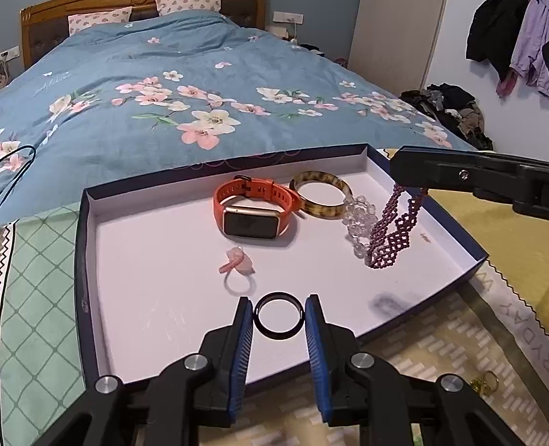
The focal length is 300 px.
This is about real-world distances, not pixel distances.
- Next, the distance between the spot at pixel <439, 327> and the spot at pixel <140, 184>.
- 0.266 metres
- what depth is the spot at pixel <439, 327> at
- 0.188 metres
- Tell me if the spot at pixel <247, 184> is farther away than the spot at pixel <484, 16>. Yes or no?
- no
